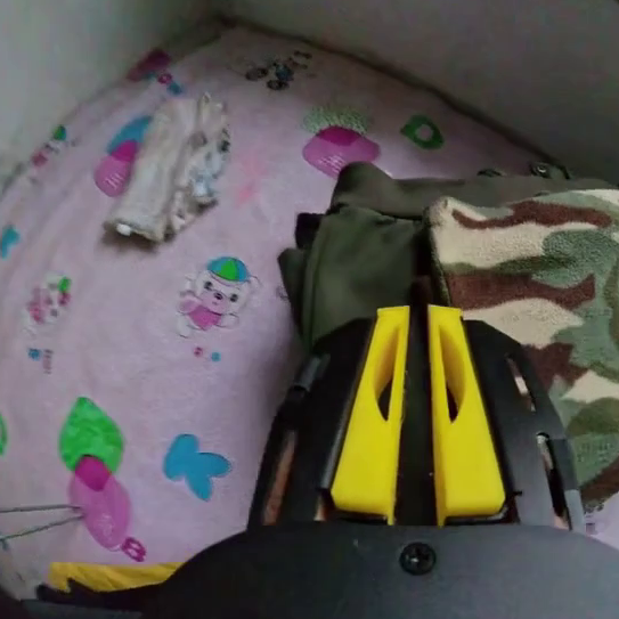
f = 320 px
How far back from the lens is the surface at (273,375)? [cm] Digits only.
50.1
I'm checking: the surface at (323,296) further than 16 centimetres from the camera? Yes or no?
yes
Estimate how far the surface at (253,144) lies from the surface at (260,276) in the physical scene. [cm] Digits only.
31.0
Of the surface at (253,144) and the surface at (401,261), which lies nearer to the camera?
surface at (401,261)
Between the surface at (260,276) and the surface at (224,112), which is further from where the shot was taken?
surface at (224,112)
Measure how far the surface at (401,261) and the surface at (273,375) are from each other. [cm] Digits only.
29.6
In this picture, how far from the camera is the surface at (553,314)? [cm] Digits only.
21.6
